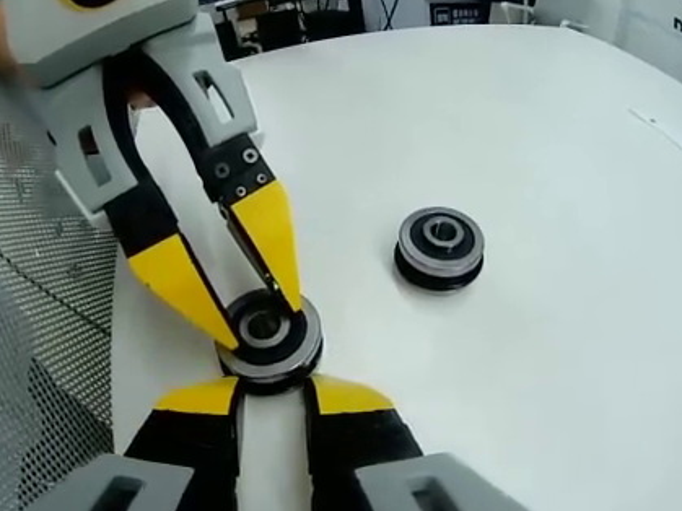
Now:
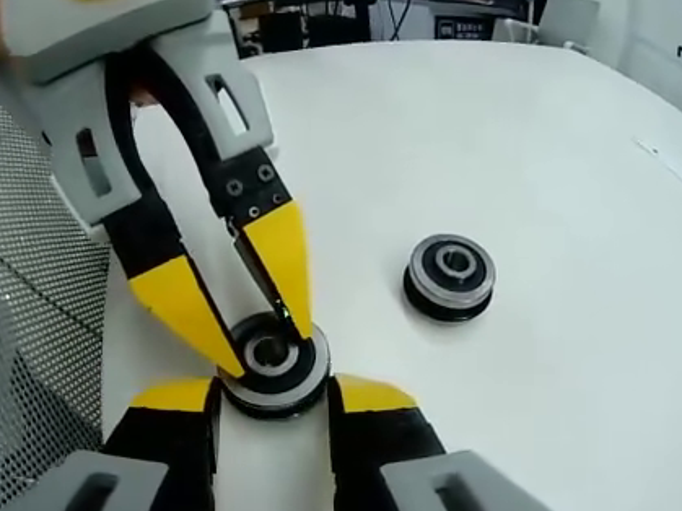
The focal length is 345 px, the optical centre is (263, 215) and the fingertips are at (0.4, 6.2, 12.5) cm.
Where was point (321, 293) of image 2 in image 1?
[309, 267]
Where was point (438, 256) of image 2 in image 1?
[426, 228]
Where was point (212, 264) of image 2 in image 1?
[211, 249]
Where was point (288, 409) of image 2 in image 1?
[281, 381]
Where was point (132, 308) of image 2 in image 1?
[137, 299]
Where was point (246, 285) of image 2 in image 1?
[241, 265]
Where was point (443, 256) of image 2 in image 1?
[431, 227]
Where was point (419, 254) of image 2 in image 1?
[407, 227]
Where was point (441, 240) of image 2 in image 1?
[429, 212]
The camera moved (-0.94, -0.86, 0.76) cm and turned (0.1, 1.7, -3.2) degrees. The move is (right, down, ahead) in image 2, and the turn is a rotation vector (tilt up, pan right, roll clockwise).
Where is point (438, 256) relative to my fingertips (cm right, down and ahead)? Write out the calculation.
Match in image 1: (426, 228)
Lens distortion: too large to triangulate
Estimated depth ≈ 13.6 cm
Right of the camera ≈ 7.6 cm
Down from the camera ≈ 1.8 cm
From the fingertips = (right, down, depth) − fingertips = (7.6, 1.8, 13.6) − (0.4, 6.2, 12.5) = (7.2, -4.4, 1.1) cm
Would closing now pinch that exact spot? no
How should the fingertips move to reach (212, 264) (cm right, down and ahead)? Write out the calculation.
Match in image 1: (211, 249)
Lens distortion: small
Corrected for the turn = (211, 249) rotated by (-0.1, -1.7, 3.2) degrees = (199, 247)
Disparity in y = 247 − 264 = -17 px
Pixels from centre = 247 − 215 = 32 px
Depth = (focal length × move down − pixels from centre × move ahead) / disparity = (345 × (-0.86) − 32 × 0.76) / (-17) = (-296.7 − 24.32) / (-17) = -321.02 / (-17) = 18.9 cm
Right of the camera = (x − centre x) × depth / focal length = (212 − 263) × 18.9 / 345 = -2.8 cm
Down from the camera = (y − centre y) × depth / focal length = (264 − 215) × 18.9 / 345 = 2.7 cm
From the fingertips = (right, down, depth) − fingertips = (-2.8, 2.7, 18.9) − (0.4, 6.2, 12.5) = (-3.2, -3.5, 6.4) cm
Would closing now pinch that exact spot? no
